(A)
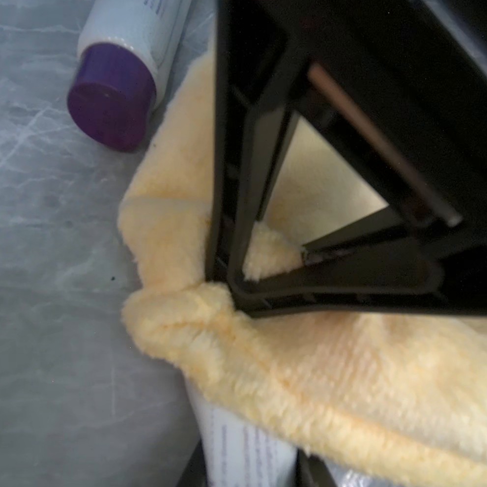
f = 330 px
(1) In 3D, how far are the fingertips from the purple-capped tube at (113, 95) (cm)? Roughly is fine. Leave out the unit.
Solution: 12
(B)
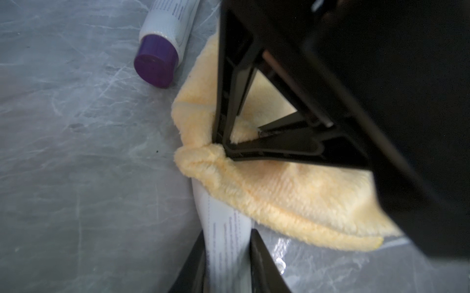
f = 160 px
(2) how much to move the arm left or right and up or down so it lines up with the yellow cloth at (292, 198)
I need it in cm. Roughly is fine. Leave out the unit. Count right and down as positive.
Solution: [+3, -3]
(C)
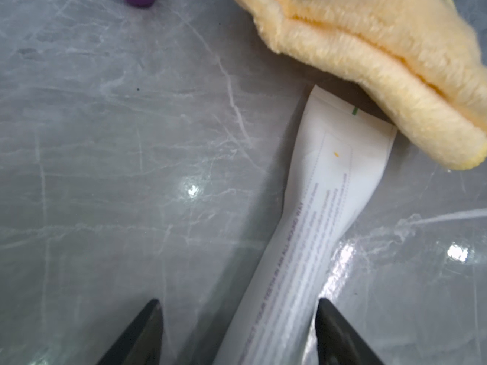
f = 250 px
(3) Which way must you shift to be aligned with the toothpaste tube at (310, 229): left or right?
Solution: right
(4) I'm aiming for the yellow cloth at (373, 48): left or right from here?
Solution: right
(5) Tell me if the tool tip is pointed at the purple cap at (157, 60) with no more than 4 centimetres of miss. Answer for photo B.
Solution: no
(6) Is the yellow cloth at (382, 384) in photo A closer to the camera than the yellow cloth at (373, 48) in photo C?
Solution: yes
